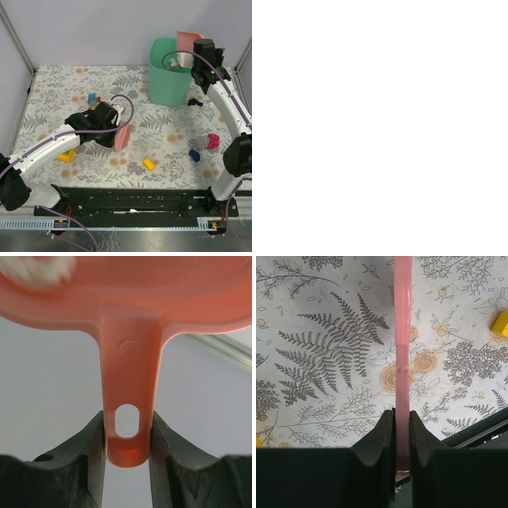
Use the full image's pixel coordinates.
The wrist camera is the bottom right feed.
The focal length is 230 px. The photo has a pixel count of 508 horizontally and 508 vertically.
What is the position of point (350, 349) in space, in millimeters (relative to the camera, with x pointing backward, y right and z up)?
(-267, -36, 37)

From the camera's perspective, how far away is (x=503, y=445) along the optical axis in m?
0.318

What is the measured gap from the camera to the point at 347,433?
0.998ft

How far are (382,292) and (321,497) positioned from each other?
24.4cm

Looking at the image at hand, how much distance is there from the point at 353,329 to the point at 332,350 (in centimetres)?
3.5

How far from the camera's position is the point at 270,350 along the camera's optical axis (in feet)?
0.871

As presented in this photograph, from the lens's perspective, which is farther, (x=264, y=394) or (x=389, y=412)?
(x=264, y=394)

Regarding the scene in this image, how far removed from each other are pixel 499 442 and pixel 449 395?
0.115 metres

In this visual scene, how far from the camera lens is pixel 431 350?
0.884 feet

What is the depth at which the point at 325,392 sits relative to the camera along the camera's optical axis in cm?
28.4

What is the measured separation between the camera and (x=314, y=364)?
0.893ft

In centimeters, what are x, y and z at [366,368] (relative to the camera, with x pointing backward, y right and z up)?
(-27.5, -1.8, 1.7)

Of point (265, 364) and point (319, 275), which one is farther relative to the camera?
point (265, 364)

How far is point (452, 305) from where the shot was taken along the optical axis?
0.252 metres

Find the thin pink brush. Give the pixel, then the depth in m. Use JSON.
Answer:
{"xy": [403, 334], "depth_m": 0.122}

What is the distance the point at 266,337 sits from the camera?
0.261 meters

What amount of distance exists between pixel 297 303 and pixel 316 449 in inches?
9.70

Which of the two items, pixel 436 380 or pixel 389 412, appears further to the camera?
pixel 436 380
